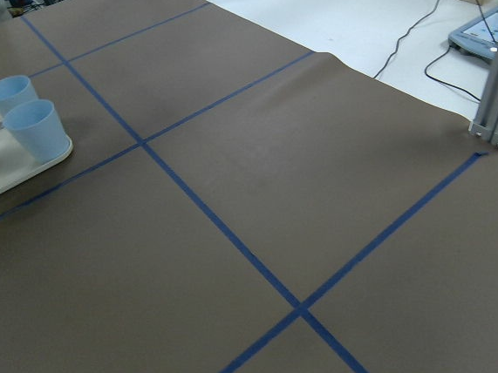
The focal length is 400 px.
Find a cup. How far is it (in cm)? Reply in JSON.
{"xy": [32, 122], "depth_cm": 65.7}
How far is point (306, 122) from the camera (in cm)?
67.4
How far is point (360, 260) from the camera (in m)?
0.479
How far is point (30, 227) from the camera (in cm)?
57.2
